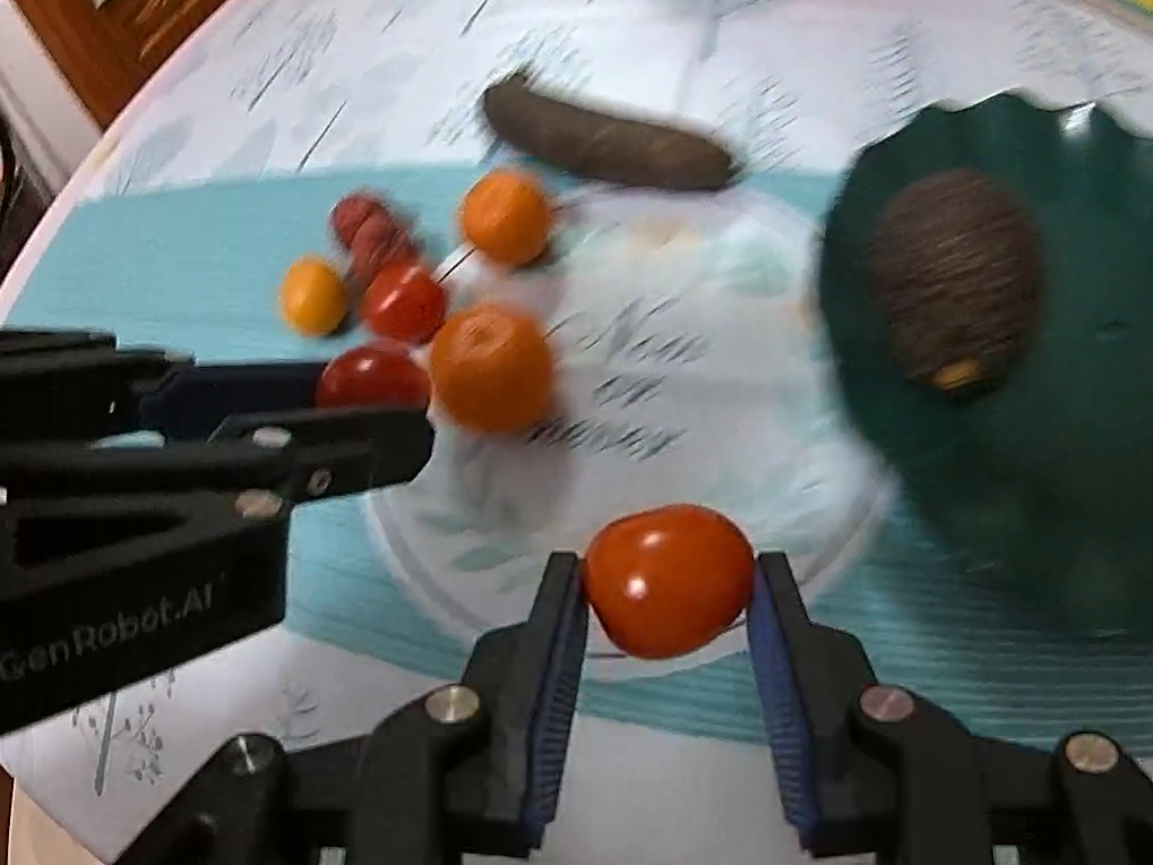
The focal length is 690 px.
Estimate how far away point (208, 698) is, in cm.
19.7
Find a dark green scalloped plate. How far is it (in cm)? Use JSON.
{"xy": [1081, 489], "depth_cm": 19.5}
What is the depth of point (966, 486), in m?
0.19
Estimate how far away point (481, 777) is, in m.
0.07
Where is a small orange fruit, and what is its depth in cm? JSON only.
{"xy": [490, 356], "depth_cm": 21.5}
